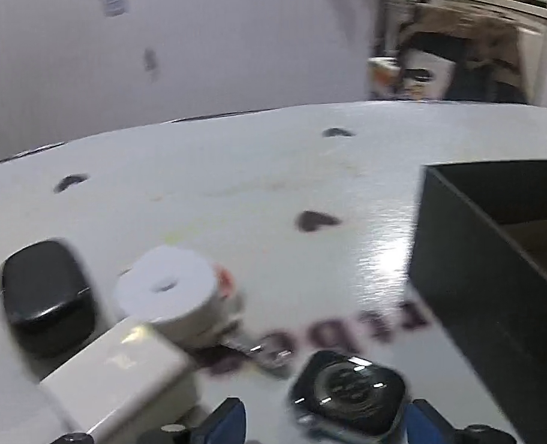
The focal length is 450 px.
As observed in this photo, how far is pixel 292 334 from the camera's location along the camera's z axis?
208 mm

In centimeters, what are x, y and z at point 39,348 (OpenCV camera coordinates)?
(-11.1, 5.3, 18.2)

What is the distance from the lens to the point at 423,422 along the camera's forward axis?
0.11 m

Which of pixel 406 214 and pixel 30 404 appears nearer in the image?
pixel 30 404

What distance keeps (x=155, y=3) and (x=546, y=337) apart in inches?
42.37

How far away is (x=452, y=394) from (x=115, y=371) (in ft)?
0.46

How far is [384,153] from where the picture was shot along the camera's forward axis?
394mm

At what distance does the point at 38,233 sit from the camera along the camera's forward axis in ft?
0.98

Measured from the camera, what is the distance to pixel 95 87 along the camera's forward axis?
101.7 cm

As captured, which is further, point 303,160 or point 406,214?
point 303,160

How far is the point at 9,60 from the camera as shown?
910mm

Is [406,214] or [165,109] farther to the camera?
[165,109]

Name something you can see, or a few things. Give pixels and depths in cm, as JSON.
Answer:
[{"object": "black case", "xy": [42, 287], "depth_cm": 19.7}, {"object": "white charger", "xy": [122, 383], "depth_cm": 15.1}, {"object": "metal key", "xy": [261, 355], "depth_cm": 19.6}, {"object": "white round disc", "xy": [175, 292], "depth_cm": 19.9}, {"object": "black box", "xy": [502, 310], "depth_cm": 15.9}]

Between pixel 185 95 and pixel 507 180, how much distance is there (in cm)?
98.4

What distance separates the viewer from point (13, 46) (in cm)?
89.8

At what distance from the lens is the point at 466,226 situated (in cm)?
17.7

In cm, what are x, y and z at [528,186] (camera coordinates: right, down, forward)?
(14.7, -2.6, 23.1)

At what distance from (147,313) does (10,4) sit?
1.05 m
